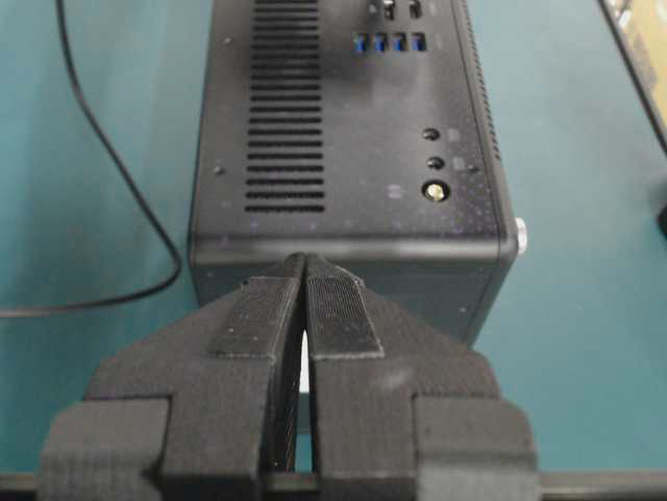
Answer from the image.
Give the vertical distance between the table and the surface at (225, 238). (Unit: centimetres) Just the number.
18.5

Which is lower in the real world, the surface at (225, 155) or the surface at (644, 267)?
surface at (644, 267)

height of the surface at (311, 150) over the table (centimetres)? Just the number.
18.9

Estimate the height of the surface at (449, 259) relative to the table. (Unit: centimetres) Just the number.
18.1

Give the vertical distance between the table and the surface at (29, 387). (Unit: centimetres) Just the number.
0.0

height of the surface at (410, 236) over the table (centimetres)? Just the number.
18.7

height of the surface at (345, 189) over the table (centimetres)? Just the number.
18.8

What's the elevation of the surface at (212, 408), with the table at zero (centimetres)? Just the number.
31.5

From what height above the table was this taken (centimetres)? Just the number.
38.1

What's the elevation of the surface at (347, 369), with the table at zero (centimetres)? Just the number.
31.3

